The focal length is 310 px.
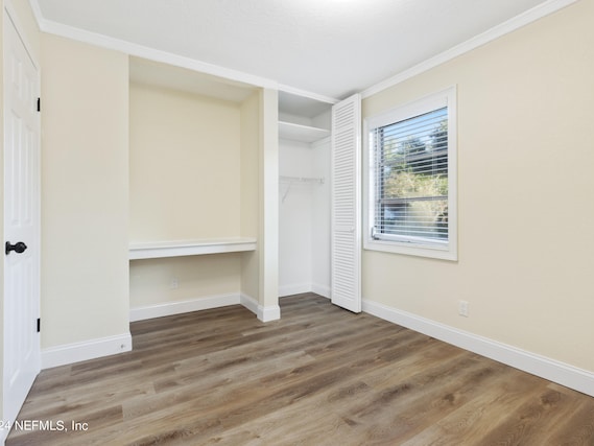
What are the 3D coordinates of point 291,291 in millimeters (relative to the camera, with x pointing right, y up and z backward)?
(-65, -969, -4356)

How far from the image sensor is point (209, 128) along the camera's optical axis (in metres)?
3.76

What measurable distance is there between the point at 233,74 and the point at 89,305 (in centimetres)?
243

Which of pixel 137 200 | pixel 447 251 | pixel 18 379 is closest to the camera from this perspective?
pixel 18 379

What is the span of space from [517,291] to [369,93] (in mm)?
2511

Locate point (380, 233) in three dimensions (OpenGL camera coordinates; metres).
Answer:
(0.96, -0.12, -3.52)

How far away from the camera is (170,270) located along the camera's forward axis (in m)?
3.57

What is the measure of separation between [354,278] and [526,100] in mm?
2284

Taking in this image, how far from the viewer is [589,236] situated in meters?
1.92

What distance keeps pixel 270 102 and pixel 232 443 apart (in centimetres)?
296

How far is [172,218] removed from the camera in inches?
140

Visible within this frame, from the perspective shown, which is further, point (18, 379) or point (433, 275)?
point (433, 275)

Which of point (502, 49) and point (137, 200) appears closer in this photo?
point (502, 49)

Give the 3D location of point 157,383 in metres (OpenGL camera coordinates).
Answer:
(-0.95, -1.09, -2.14)

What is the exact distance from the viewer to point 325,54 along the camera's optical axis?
2765 millimetres

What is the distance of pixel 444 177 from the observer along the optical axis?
110 inches

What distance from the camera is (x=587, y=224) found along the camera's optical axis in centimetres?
193

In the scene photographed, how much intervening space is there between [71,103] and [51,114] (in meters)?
0.16

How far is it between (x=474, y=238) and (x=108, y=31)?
3375 millimetres

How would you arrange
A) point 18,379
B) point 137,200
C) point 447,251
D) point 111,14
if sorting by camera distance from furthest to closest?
1. point 137,200
2. point 447,251
3. point 111,14
4. point 18,379

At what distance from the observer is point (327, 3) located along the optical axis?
209 centimetres

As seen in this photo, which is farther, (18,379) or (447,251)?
(447,251)

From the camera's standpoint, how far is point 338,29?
7.83ft
